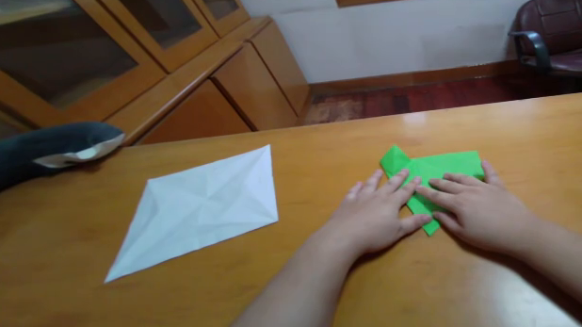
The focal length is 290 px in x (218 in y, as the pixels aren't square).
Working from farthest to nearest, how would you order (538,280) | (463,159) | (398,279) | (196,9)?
(196,9)
(463,159)
(398,279)
(538,280)

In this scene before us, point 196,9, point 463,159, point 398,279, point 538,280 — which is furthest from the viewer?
point 196,9

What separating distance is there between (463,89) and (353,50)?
30.52 inches

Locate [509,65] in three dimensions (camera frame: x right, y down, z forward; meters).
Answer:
(1.328, -0.777, 1.448)

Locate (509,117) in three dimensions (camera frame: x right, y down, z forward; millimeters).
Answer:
(385, -93, 446)

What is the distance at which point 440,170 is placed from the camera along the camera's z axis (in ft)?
1.41

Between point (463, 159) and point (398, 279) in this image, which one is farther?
point (463, 159)

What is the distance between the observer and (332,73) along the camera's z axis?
5.979 ft

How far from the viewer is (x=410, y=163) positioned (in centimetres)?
46.1

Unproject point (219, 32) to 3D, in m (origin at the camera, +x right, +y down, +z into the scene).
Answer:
(-0.326, -0.751, 1.337)

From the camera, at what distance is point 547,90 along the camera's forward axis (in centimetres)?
141.6

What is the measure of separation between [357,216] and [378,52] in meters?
1.59

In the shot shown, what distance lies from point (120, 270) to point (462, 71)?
183.9 cm

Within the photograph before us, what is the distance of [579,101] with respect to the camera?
408 mm

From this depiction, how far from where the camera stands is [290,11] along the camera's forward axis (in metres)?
1.53

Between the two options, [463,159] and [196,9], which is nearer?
[463,159]

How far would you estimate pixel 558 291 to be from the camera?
0.26 m

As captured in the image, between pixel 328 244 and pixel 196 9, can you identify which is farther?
pixel 196 9

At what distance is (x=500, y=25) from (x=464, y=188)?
1.68 m

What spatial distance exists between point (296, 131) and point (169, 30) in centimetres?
147.2

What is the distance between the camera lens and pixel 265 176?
569 mm

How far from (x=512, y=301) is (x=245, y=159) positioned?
48.2 cm

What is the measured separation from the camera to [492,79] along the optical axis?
150.0cm
